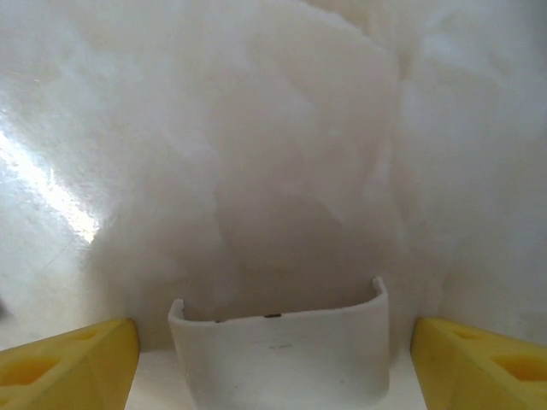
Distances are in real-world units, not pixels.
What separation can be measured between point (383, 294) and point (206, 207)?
4.8cm

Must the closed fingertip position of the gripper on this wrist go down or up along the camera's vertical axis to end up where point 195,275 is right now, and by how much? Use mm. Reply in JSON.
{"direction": "up", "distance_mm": 18}

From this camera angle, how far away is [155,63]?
2.79 inches

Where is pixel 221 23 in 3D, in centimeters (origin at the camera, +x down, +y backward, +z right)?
(-3.8, -6.8, -1.1)

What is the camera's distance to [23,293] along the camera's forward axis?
0.292 feet

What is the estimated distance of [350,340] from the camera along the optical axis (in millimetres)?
79

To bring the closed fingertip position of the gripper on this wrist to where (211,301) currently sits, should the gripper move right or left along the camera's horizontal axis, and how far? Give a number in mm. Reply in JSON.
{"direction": "left", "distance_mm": 17}

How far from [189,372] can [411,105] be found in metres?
0.083

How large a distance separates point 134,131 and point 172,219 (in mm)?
22

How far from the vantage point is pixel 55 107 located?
0.074 meters

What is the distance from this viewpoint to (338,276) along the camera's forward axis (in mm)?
86

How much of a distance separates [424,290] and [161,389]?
81mm

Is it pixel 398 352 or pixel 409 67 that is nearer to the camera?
pixel 409 67

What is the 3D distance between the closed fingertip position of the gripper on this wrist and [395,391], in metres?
0.040

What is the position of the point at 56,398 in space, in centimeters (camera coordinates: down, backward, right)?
(3.4, -6.0, -3.9)

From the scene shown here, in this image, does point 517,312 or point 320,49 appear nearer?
point 320,49

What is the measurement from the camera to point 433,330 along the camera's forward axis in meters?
0.083

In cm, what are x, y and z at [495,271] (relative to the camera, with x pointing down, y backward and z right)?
(1.6, -8.6, 5.7)

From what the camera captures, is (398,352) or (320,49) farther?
(398,352)

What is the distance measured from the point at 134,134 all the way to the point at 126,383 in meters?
0.064

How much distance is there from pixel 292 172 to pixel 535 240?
0.063 meters

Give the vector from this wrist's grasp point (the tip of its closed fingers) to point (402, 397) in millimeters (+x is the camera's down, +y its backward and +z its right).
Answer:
(21, -6, 38)

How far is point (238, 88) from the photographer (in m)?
0.072

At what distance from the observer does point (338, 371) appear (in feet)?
0.267

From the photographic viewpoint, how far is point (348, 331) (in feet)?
0.256
